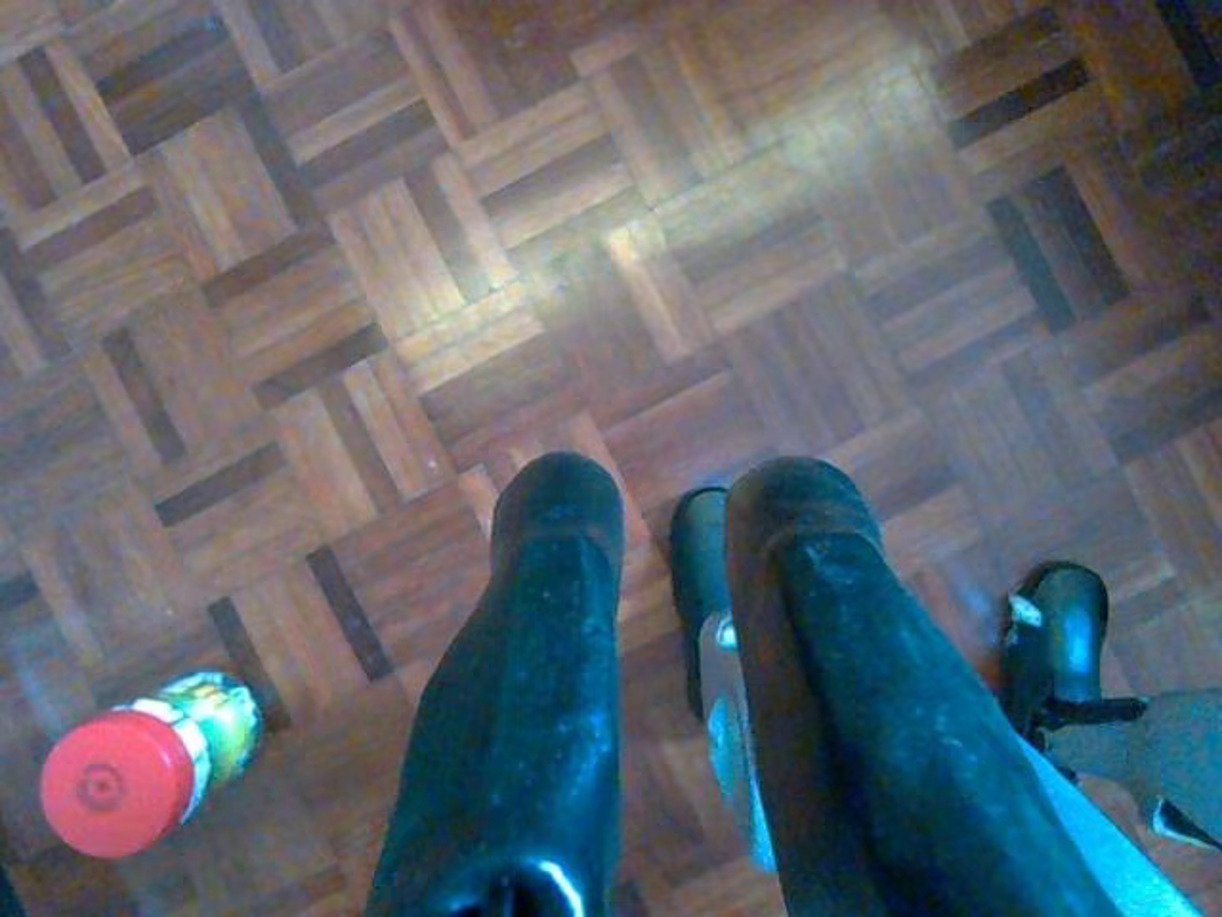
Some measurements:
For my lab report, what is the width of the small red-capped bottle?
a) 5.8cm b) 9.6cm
b) 9.6cm
